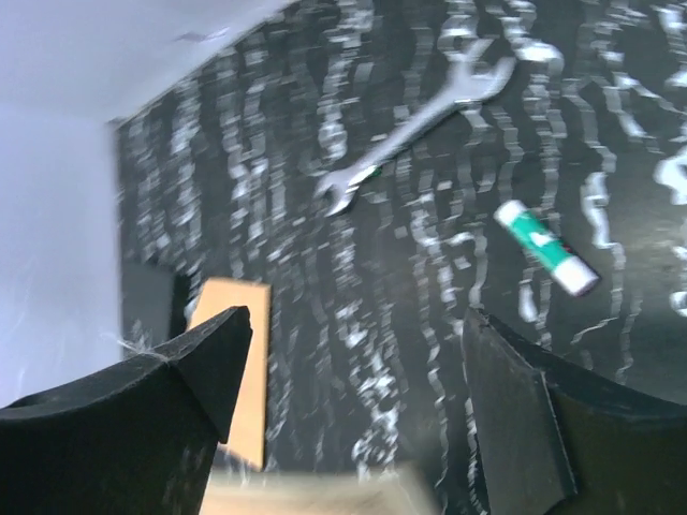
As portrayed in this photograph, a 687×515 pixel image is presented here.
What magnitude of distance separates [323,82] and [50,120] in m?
0.624

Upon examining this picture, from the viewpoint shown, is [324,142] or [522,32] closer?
[522,32]

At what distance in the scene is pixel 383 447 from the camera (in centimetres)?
43.3

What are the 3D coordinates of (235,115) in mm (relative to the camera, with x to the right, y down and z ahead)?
(-139, -184, 616)

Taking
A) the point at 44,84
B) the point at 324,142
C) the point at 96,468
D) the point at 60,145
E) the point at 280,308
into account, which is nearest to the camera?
the point at 96,468

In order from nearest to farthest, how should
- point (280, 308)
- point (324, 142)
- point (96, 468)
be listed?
point (96, 468) < point (324, 142) < point (280, 308)

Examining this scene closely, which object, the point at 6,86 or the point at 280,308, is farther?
the point at 6,86

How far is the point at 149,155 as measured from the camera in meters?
0.790

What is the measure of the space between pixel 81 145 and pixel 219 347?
927mm

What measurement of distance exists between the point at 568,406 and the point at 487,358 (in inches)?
1.72

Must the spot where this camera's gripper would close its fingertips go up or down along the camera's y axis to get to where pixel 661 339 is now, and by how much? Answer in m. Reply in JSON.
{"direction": "down", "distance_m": 0.033}

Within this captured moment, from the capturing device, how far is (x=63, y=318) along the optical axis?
0.841m

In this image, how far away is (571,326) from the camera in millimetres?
316

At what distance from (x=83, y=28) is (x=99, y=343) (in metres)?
0.529

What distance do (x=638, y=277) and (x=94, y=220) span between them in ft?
2.938

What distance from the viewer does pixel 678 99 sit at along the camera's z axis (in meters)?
0.274

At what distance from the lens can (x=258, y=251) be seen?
1.886 ft

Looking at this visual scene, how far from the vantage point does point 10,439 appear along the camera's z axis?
0.175ft

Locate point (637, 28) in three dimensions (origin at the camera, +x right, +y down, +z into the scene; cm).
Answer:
(19.3, -15.1, 29.1)

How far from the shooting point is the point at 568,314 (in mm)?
318

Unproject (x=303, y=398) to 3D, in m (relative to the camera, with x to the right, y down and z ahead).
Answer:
(-0.043, 0.155, 0.513)

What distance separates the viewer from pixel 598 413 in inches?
2.34

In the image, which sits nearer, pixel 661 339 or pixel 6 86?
pixel 661 339

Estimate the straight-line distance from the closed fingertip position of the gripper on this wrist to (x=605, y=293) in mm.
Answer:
231

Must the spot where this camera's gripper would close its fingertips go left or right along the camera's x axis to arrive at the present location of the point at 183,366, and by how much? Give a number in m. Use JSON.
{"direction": "left", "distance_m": 0.037}

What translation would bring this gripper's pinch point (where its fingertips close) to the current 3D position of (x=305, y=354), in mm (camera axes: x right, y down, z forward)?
(-44, 87, 362)

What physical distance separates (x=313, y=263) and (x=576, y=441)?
1.466 feet
